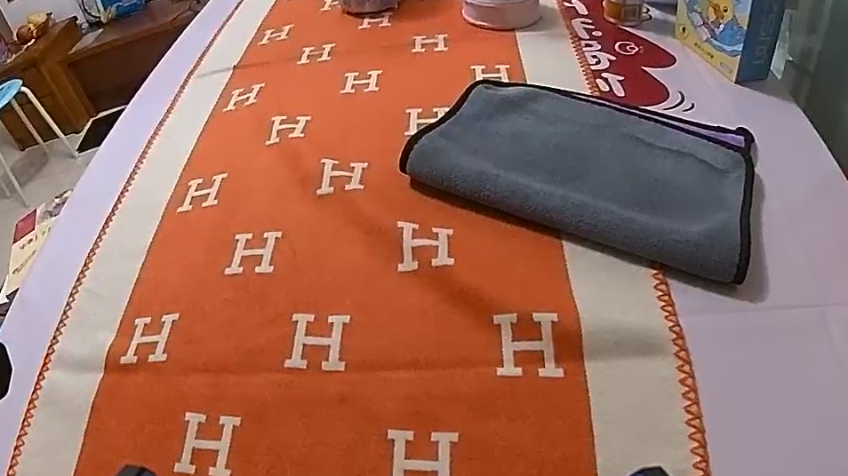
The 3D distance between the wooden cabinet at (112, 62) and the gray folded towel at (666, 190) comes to 251.5 centimeters.
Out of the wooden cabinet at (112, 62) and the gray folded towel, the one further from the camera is the wooden cabinet.
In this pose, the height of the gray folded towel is 3.0 centimeters.
